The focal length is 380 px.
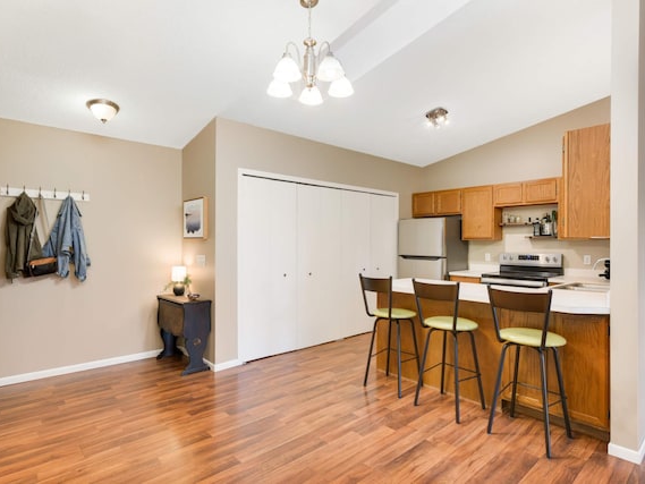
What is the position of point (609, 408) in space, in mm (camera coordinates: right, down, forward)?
(1785, 1037, 2381)

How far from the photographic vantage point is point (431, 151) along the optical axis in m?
5.46

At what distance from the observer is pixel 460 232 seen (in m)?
5.48

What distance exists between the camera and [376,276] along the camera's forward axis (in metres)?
5.38

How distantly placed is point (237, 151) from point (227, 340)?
1936mm

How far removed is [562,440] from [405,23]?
9.94 ft

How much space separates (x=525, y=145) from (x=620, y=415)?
12.0 ft

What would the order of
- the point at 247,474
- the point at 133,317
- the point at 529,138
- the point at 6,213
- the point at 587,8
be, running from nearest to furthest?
the point at 247,474
the point at 587,8
the point at 6,213
the point at 133,317
the point at 529,138

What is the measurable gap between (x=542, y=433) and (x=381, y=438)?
107 cm

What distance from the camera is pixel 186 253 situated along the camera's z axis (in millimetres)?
4313

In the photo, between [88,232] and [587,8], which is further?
[88,232]

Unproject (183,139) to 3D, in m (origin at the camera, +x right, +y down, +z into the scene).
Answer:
(-1.54, -1.13, 4.18)

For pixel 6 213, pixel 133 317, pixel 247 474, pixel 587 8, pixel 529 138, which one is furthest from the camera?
pixel 529 138

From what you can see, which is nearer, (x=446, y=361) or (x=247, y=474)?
(x=247, y=474)

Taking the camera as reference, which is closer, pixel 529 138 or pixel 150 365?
pixel 150 365

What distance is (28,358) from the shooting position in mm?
3505

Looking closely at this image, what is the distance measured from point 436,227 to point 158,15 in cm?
404

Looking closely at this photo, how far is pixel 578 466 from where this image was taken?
216cm

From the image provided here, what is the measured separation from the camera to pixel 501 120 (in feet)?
15.3

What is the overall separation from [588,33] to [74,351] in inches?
212

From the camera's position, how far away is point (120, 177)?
157 inches

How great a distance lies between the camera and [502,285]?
462cm

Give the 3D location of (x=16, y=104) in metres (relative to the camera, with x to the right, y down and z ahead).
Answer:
(-2.62, -1.17, 3.23)
